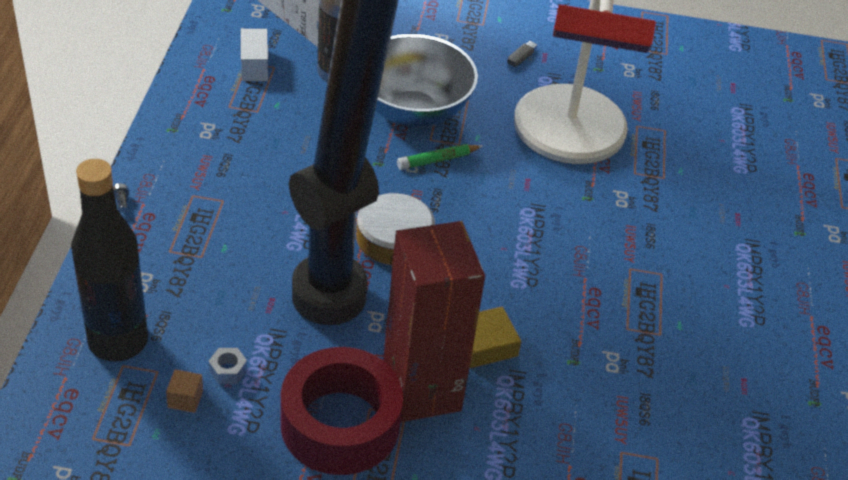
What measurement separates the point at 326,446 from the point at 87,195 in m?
0.309

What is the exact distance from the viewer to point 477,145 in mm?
1493

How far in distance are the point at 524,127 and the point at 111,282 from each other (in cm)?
57.0

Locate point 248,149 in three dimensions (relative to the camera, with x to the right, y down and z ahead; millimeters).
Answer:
(-206, -106, 1469)

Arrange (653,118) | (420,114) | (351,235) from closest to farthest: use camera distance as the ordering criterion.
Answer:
(351,235) < (420,114) < (653,118)

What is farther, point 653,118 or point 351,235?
point 653,118

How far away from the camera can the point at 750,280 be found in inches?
54.66

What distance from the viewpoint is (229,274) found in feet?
4.364

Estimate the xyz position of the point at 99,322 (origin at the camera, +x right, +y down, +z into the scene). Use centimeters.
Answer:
(-31.0, 7.9, 119.6)

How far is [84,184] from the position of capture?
1087 millimetres

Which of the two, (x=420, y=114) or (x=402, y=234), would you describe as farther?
(x=420, y=114)

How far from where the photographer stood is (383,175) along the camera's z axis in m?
1.457

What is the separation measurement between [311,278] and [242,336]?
0.092m

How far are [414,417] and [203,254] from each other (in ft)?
1.007

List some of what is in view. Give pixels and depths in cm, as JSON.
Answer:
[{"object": "bowl", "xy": [424, 81], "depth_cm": 156.9}]

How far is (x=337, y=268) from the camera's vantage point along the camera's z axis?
4.107ft

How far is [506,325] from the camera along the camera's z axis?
1.278 metres

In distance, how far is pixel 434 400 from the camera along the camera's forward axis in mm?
1203
